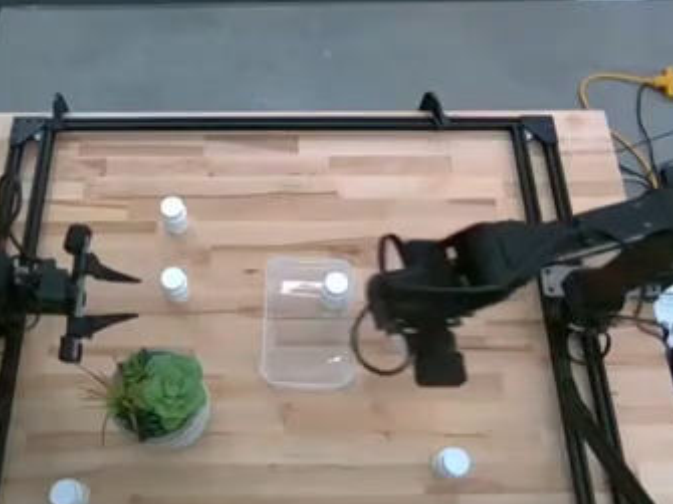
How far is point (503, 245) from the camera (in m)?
0.64
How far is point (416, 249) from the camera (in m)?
0.83
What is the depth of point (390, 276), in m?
0.67
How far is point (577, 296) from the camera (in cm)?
89.6
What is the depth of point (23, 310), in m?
0.86
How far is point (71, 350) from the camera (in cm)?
84.5
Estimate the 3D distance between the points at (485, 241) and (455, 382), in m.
0.21
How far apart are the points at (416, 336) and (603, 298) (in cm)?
27.5
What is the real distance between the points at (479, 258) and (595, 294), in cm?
34.8
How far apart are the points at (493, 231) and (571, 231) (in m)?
0.08
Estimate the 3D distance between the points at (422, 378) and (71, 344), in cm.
45.3
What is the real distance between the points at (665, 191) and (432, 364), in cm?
31.0
